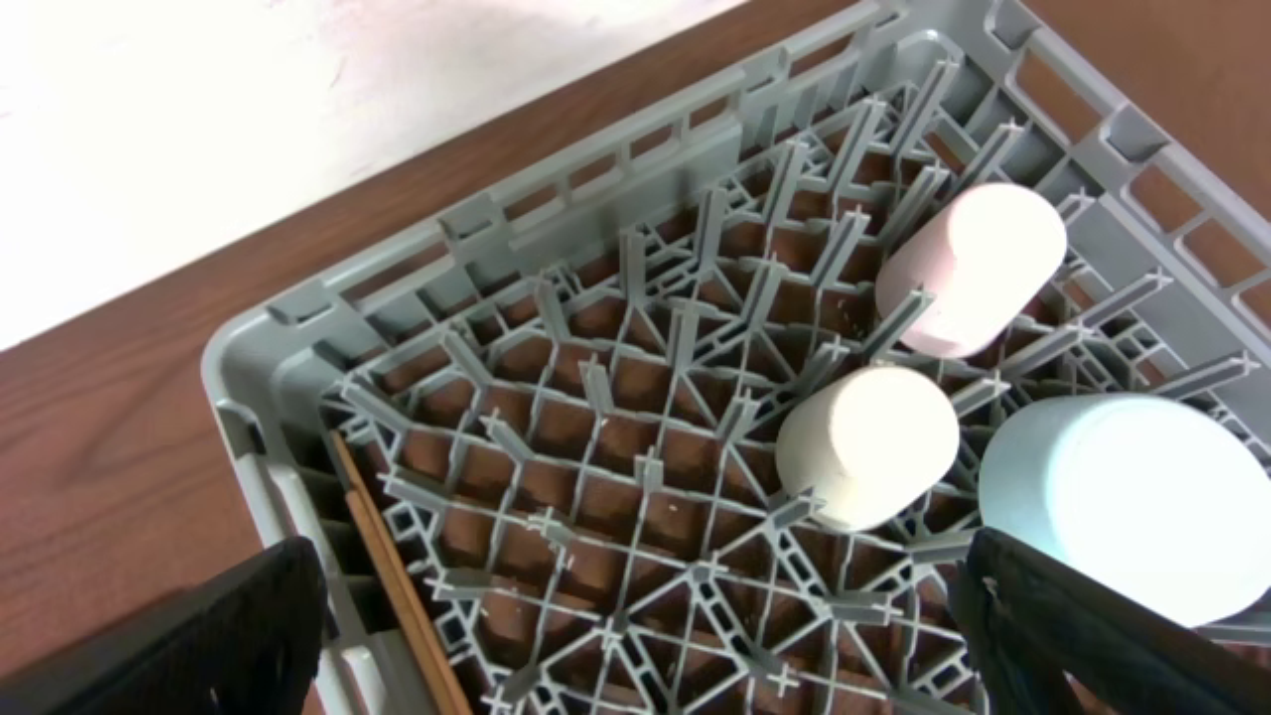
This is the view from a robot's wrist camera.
<question>How long is the pink cup at pixel 982,257? I need it in m. Roughly is fine. Return JSON.</question>
<answer>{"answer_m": 0.10}</answer>
<question>which is nearer, the grey rack at pixel 559,356 or the white cup at pixel 866,439
Return JSON.</question>
<answer>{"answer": "white cup"}</answer>
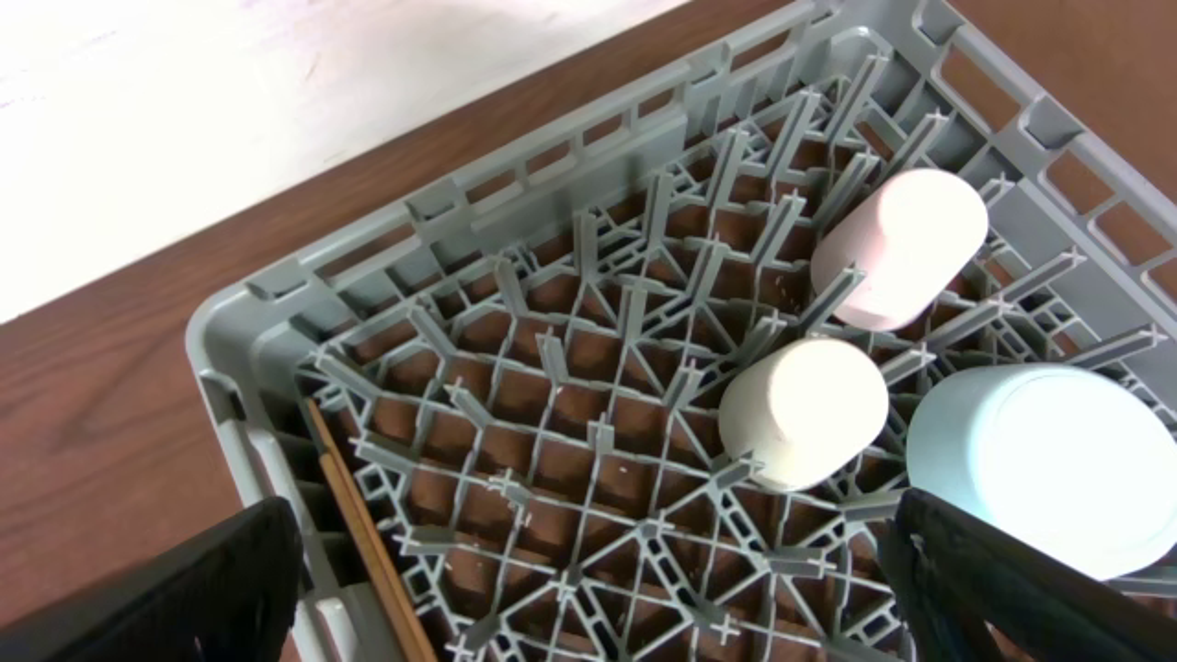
<question>which is nearer, the pink cup at pixel 913,230 or the grey rack at pixel 517,328
Return JSON.</question>
<answer>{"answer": "pink cup"}</answer>
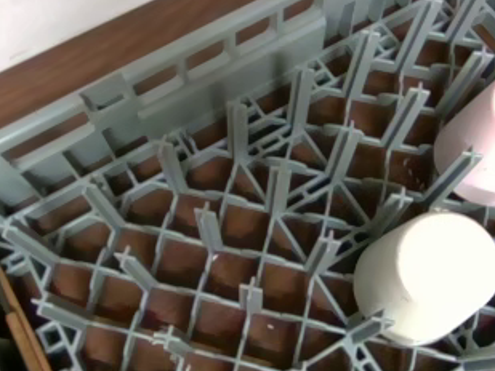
<question>which is nearer, the white cup at pixel 426,271 or the grey rack at pixel 178,203
Return JSON.</question>
<answer>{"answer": "white cup"}</answer>
